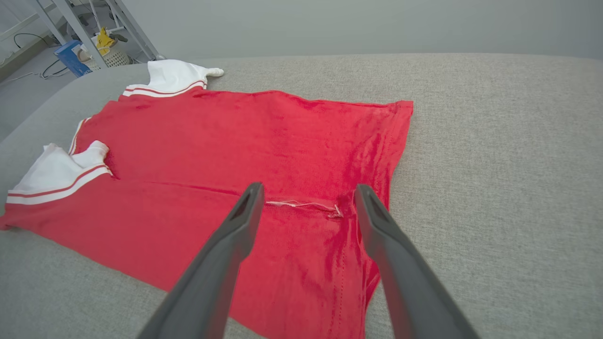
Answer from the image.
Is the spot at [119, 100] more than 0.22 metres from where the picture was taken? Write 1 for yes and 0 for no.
1
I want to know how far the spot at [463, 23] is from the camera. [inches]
16.2
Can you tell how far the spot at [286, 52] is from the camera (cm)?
58.7
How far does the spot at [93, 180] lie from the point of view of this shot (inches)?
10.2
